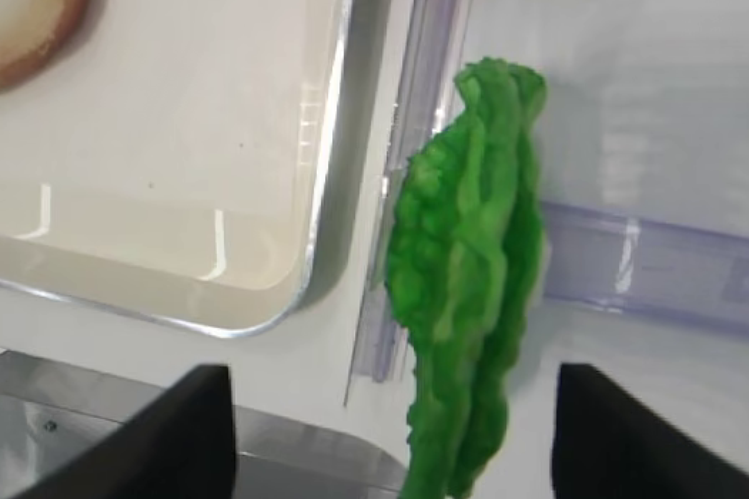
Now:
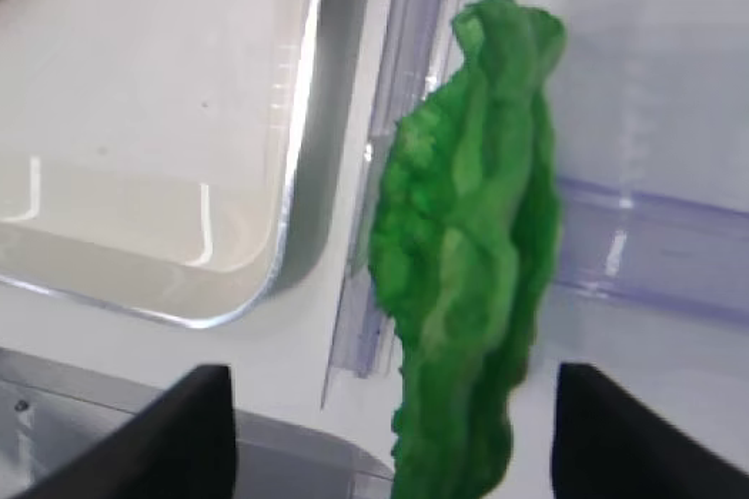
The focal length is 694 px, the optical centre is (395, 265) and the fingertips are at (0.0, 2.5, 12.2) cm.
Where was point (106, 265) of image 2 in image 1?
[146, 283]
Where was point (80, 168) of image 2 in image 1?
[126, 200]
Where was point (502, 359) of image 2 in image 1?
[504, 345]
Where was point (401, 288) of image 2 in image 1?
[413, 301]
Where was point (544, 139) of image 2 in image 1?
[529, 172]
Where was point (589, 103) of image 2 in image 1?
[581, 140]
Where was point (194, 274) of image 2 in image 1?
[226, 291]
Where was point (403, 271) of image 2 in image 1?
[415, 287]
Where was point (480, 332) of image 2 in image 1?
[479, 318]
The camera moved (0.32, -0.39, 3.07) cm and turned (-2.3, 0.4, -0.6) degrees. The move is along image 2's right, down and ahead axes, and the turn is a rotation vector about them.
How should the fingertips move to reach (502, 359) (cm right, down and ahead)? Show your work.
Match in image 1: (504, 345)
Lens distortion: small
Without the rotation = (504, 345) rotated by (2.3, -0.4, 0.6) degrees = (498, 318)
Parallax in y = 318 − 359 = -41 px
Pixels from centre = 318 − 265 = 53 px
Depth = (focal length × move down − pixels from centre × move ahead) ÷ parallax = (694 × (-0.39) − 53 × 3.07) ÷ (-41) = (-270.66 − 162.71) ÷ (-41) = -433.37 ÷ (-41) = 10.6 cm
Right of the camera = (x − centre x) × depth ÷ focal length = (502 − 395) × 10.6 ÷ 694 = 1.6 cm
Down from the camera = (y − centre y) × depth ÷ focal length = (359 − 265) × 10.6 ÷ 694 = 1.4 cm
From the fingertips = (right, down, depth) − fingertips = (1.6, 1.4, 10.6) − (0.0, 2.5, 12.2) = (1.6, -1.1, -1.6) cm
Between the fingers? maybe
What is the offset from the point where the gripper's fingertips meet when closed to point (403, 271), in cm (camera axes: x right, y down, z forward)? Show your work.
Match in image 1: (415, 287)
Lens distortion: small
Without the rotation = (415, 287) rotated by (2.3, -0.4, 0.6) degrees = (410, 259)
Parallax in y = 259 − 271 = -12 px
Pixels from centre = 259 − 265 = -6 px
Depth = (focal length × move down − pixels from centre × move ahead) ÷ parallax = (694 × (-0.39) − (-6) × 3.07) ÷ (-12) = (-270.66 − (-18.42)) ÷ (-12) = -252.24 ÷ (-12) = 21.0 cm
Right of the camera = (x − centre x) × depth ÷ focal length = (403 − 395) × 21.0 ÷ 694 = 0.2 cm
Down from the camera = (y − centre y) × depth ÷ focal length = (271 − 265) × 21.0 ÷ 694 = 0.2 cm
From the fingertips = (right, down, depth) − fingertips = (0.2, 0.2, 21.0) − (0.0, 2.5, 12.2) = (0.2, -2.3, 8.8) cm
Between the fingers? no
